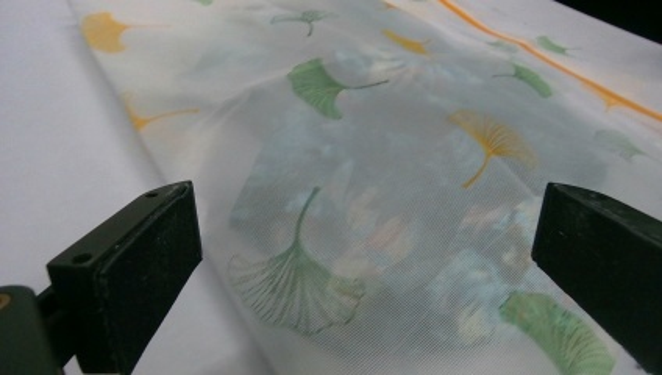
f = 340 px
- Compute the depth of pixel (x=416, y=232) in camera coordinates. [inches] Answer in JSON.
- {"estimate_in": 6.8}
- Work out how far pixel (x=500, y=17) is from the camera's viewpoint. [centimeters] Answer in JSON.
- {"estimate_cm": 44.3}
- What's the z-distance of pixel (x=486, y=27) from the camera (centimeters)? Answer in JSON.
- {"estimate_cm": 41.4}
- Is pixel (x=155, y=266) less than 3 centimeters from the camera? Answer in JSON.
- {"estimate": false}
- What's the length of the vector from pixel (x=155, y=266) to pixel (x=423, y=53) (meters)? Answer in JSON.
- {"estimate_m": 0.267}
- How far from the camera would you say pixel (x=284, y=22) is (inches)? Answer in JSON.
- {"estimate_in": 10.7}
